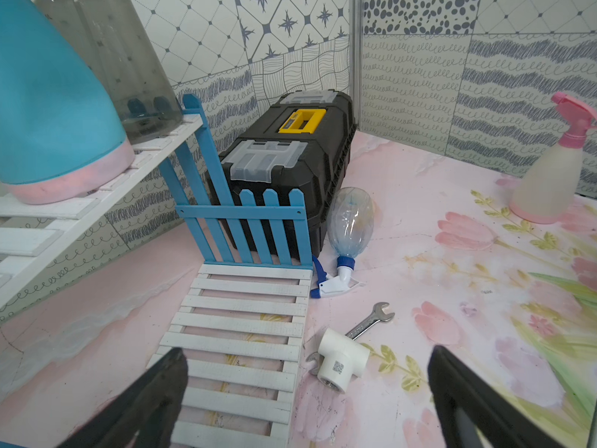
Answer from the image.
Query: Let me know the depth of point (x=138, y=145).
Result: 0.246 metres
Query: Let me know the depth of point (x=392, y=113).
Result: 0.826 metres
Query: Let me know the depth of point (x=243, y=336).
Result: 0.379 metres
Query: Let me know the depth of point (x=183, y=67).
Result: 0.522 metres
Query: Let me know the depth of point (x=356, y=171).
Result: 0.688 metres
